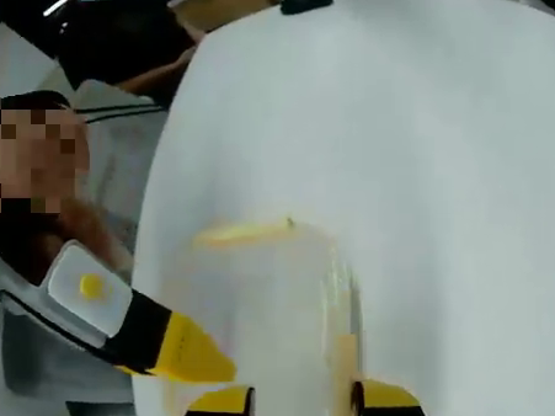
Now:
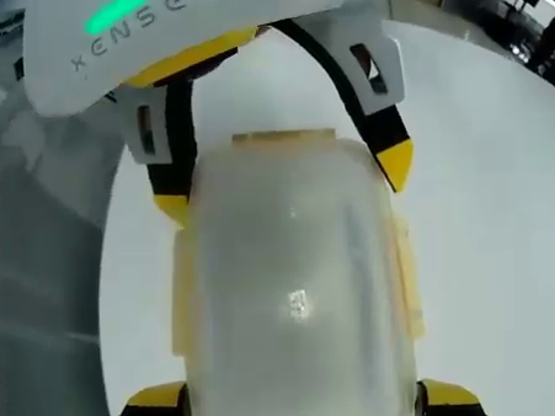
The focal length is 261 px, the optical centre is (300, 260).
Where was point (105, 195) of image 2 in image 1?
[148, 174]
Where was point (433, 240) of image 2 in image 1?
[398, 182]
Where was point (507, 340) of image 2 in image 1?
[496, 301]
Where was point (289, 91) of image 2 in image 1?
[282, 72]
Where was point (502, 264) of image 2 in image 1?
[493, 209]
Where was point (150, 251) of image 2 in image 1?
[171, 210]
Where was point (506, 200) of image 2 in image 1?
[506, 141]
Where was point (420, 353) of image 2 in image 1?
[369, 296]
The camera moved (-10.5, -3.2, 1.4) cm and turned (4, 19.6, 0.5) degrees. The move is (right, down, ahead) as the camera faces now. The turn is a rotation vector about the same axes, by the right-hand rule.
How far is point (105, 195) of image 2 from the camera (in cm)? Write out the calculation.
Match in image 1: (148, 174)
Lens distortion: too large to triangulate
Depth by eye ≈ 22.1 cm
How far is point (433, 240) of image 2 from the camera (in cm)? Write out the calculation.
Match in image 1: (398, 182)
Lens distortion: too large to triangulate
Depth by eye ≈ 20.0 cm
